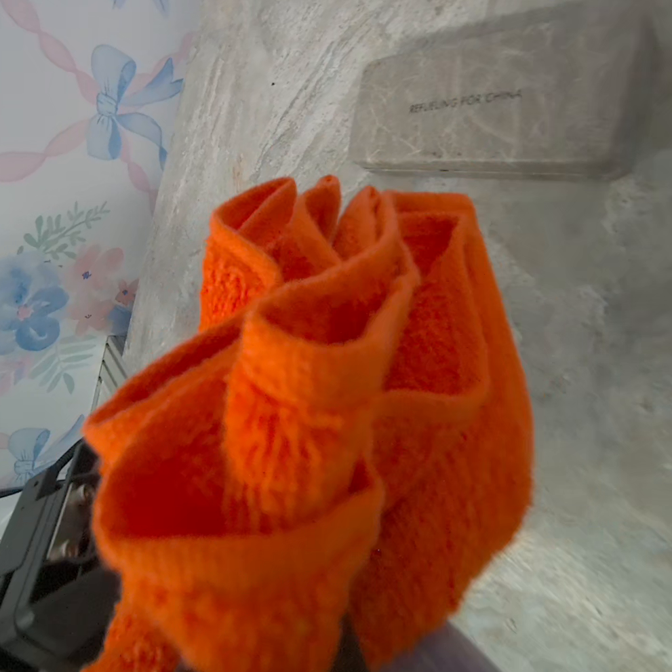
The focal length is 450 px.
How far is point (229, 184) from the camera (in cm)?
51.0
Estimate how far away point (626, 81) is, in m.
0.196
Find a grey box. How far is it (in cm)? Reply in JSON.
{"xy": [529, 98], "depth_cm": 22.6}
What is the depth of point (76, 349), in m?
0.728
